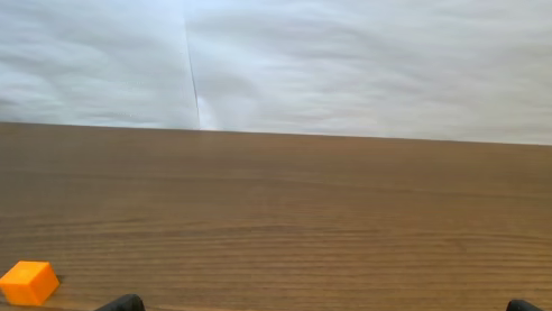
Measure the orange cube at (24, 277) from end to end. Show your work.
Physical size ≈ 4.0 cm
Edges: (13, 265), (45, 300)
Apparent size = √((45 − 13)² + (300 − 265)²) = 47 px
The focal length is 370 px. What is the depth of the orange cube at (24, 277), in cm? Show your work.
Depth = focal length × physical size ÷ apparent size = 370 × 4.0 ÷ 47 = 31.5 cm
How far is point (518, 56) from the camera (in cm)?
54.3
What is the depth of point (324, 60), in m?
0.560
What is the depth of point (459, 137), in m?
0.620
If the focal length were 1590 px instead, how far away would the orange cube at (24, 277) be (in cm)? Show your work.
Depth = focal length × physical size ÷ apparent size = 1590 × 4.0 ÷ 47 = 135.3 cm
